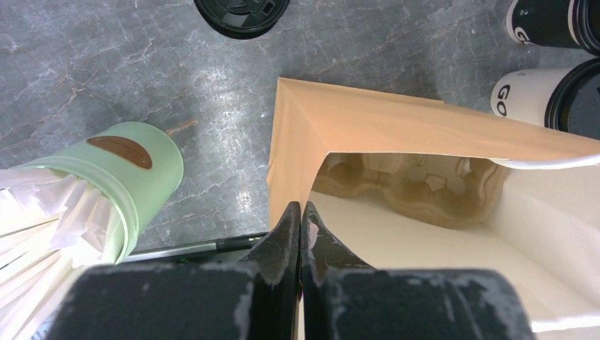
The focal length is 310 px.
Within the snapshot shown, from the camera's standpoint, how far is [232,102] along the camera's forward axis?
364 millimetres

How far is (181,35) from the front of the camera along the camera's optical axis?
0.334m

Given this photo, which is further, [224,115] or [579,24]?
[224,115]

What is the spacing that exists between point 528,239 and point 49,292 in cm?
38.0

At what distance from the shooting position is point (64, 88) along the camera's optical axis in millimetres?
342

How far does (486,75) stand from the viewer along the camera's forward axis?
1.246 ft

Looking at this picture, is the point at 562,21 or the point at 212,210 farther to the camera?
the point at 212,210

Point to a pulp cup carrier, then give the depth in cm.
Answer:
(414,185), 31.3 cm

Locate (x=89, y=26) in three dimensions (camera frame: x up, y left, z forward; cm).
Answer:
(15.4, 23.0, 32.3)

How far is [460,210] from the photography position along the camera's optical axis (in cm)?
28.8

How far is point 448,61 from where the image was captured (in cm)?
37.0

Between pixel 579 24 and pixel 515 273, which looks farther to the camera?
pixel 579 24

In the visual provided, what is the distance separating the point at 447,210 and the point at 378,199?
68mm

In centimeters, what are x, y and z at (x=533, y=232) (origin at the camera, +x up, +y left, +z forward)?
(-4.9, -18.3, 24.2)

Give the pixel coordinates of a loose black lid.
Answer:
[240,10]

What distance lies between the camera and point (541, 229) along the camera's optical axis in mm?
237

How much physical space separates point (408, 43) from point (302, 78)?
0.131m

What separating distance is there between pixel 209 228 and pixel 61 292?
0.192 metres

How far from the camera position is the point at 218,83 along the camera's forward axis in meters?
0.354
